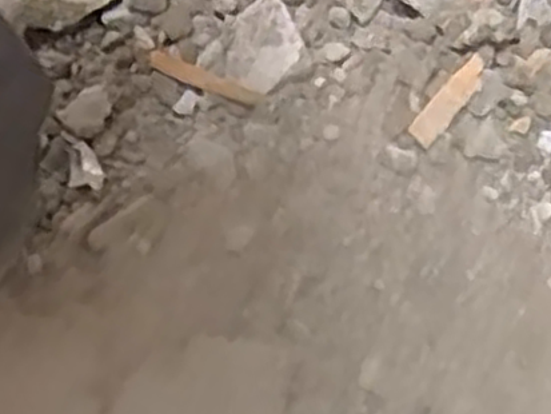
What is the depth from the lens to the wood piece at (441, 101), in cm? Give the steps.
Edges: (483, 60), (415, 141)
Physical size across the view ≈ 6.0 cm
Size in pixels = sqrt((483 - 415)^2 + (141 - 60)^2) = 106 px
Focal length ≈ 940 px
Distance = focal length * physical size / size in pixels = 940 * 6.0 / 106 = 53.2 cm
